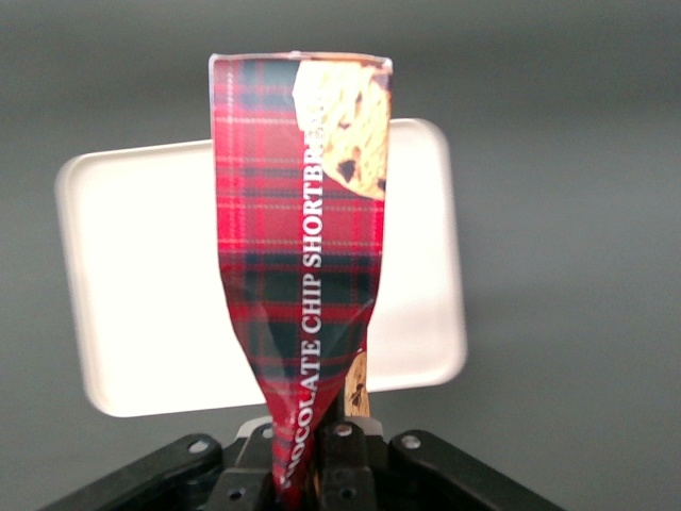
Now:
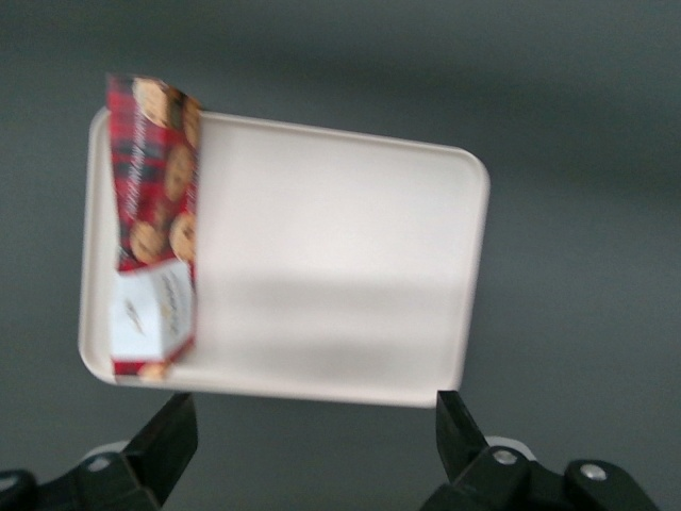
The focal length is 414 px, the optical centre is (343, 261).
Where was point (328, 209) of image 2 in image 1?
hidden
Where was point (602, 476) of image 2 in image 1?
on the gripper
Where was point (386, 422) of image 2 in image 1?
hidden
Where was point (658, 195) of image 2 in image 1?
[554, 105]
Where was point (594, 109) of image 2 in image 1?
[467, 39]
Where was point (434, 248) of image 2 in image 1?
hidden
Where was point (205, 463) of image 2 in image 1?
hidden
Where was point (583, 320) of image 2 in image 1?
[513, 243]
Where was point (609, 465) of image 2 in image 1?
on the gripper
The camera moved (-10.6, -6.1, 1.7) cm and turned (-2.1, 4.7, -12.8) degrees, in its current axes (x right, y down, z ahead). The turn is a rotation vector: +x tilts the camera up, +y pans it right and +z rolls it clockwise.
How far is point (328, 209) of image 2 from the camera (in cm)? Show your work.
In image 1: hidden, so can't triangulate
Estimated depth ≈ 40.0 cm
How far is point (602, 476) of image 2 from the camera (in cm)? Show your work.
In image 1: it moves with the camera, so can't triangulate
Estimated depth ≈ 9.2 cm
